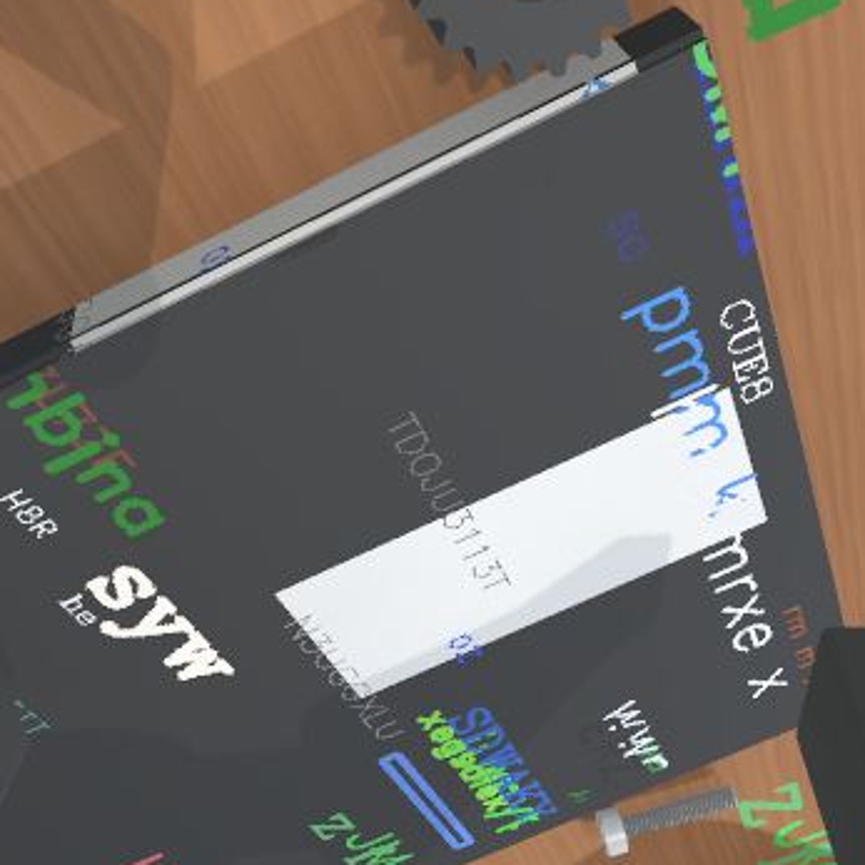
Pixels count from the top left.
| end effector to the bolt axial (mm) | 52 |
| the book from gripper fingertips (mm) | 31 |
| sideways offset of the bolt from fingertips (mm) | right 44 |
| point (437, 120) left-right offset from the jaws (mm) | right 4 |
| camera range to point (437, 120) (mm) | 118 |
